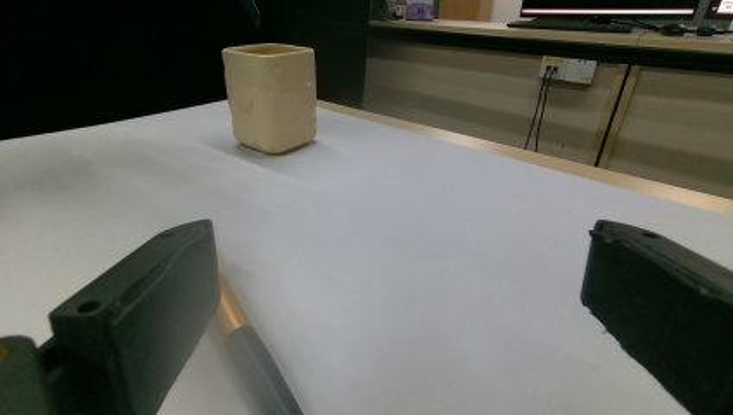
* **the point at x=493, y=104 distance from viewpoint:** 58.5 inches
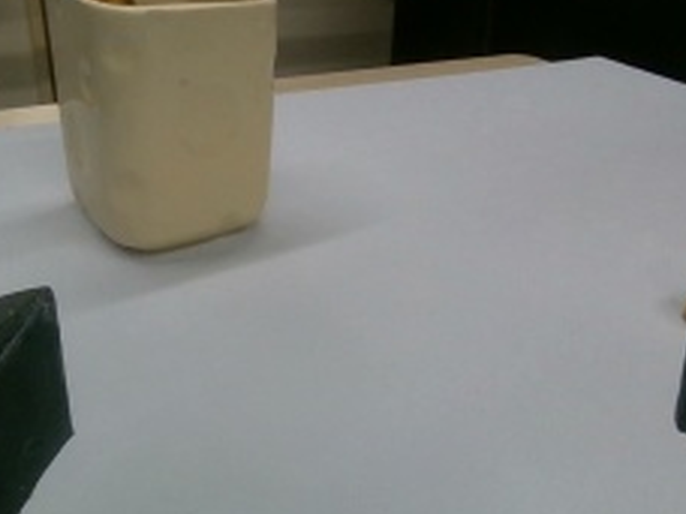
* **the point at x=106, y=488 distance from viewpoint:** 7.3 inches
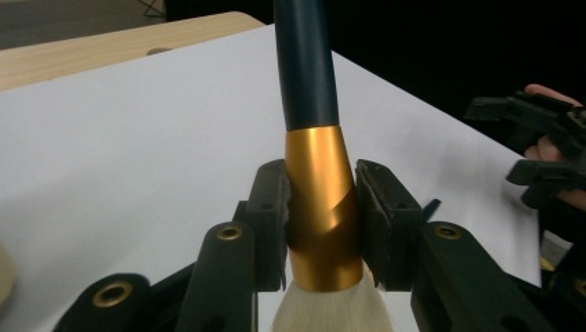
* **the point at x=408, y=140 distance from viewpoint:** 16.1 inches
